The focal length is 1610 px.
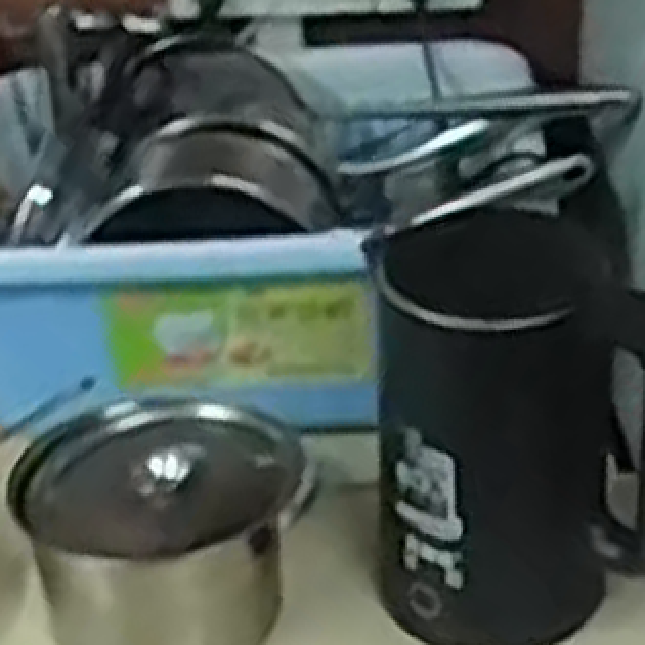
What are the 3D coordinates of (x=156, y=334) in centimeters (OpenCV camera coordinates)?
(-12.1, 0.9, 117.6)

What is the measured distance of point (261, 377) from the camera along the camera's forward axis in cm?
118.8

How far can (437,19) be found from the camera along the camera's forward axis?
141.3 cm

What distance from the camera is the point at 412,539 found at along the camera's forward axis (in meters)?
1.00

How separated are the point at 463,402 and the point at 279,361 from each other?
0.27 meters

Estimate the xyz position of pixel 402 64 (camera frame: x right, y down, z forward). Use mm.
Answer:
(68, -219, 1397)

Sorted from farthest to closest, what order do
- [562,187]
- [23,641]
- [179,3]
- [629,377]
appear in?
[179,3] → [562,187] → [23,641] → [629,377]

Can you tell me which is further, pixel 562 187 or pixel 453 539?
pixel 562 187

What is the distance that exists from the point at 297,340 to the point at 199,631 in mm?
260

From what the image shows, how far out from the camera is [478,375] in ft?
3.04

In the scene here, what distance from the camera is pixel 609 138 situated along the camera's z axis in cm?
118.2

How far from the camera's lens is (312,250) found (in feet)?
3.69

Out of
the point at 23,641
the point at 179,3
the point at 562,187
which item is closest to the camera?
the point at 23,641

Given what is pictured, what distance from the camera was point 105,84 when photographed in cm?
142.3

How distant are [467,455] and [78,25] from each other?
642 millimetres

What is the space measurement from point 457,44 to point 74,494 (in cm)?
57.3

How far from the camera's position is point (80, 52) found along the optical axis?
1.42 m

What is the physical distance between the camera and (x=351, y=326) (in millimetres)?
1155

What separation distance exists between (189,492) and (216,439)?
0.04m

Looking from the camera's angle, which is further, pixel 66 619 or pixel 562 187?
pixel 562 187

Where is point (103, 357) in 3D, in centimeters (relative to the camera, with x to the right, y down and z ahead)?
(-16.4, 2.6, 120.4)

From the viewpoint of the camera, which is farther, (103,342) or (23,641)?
(103,342)

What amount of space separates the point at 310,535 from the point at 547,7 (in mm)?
530
